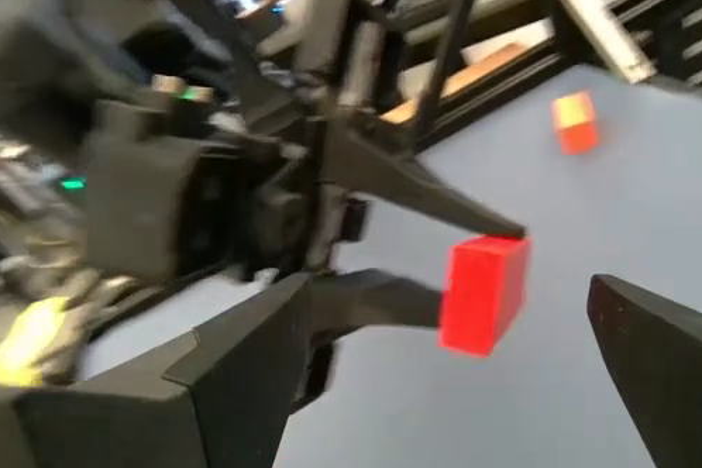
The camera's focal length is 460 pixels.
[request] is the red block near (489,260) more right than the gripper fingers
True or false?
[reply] true
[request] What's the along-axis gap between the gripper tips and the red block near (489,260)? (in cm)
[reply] 2.7 centimetres
